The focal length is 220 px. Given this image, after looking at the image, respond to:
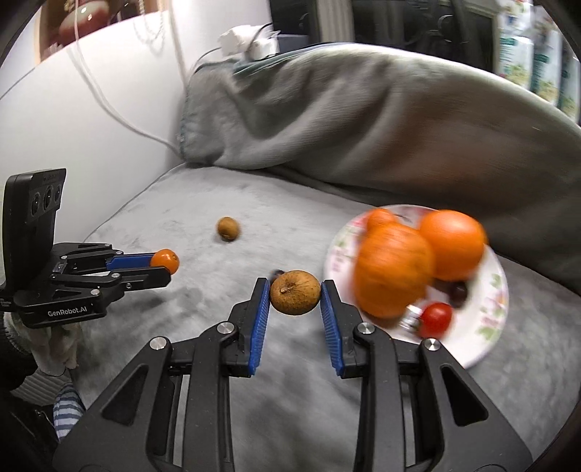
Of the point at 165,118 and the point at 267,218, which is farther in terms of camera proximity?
the point at 165,118

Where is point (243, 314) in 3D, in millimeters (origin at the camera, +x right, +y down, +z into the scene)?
(-22, 37, 91)

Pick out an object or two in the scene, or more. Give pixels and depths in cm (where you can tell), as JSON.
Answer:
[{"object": "white plate", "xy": [490, 290]}, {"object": "smaller orange fruit", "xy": [379, 218], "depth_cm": 19.1}, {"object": "dark round fruit", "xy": [458, 292], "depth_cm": 15.6}, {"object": "red cherry tomato", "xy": [435, 317], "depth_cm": 13.5}]

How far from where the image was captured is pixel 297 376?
146mm

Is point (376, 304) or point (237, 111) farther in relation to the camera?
point (237, 111)

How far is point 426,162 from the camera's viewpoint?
200 millimetres

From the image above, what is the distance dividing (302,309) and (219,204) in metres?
0.253

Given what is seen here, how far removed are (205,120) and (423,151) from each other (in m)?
0.377

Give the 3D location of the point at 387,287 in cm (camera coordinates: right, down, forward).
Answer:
(6.1, 3.7, 13.2)

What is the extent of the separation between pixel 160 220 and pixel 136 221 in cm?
6.2

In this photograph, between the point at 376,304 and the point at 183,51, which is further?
the point at 183,51

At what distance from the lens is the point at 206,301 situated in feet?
0.675

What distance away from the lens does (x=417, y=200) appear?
241 millimetres

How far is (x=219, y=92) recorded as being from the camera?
0.331 meters

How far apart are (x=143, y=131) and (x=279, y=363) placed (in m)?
0.485

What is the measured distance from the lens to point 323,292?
111 mm

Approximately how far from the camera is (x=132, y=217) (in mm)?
335

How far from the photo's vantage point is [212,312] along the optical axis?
0.196m
